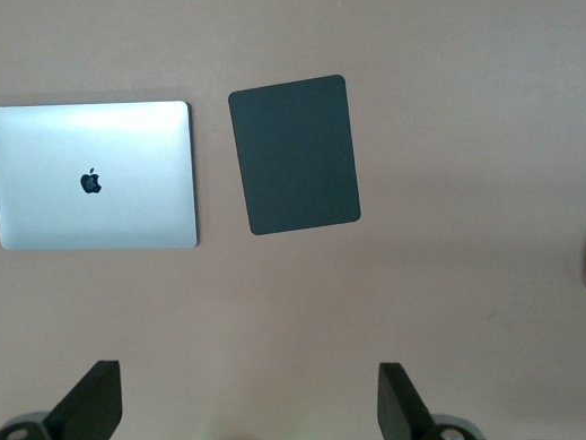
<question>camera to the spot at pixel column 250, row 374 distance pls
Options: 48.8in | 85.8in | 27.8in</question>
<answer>27.8in</answer>
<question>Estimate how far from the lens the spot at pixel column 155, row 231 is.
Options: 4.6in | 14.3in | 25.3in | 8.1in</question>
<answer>25.3in</answer>
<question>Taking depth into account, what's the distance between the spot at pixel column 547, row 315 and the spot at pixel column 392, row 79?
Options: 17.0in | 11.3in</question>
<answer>17.0in</answer>
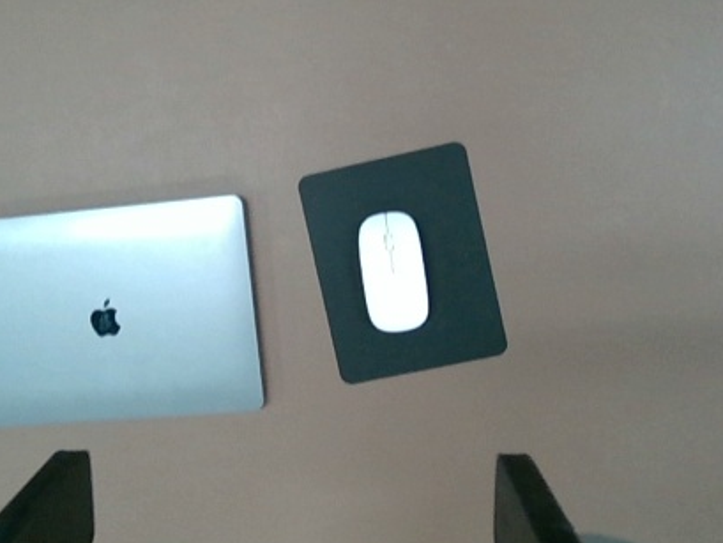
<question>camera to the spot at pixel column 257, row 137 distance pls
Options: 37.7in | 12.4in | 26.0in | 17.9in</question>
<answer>26.0in</answer>
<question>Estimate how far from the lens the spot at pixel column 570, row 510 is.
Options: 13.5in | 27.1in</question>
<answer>27.1in</answer>
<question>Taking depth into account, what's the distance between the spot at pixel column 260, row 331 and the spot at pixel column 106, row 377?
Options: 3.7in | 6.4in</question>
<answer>6.4in</answer>
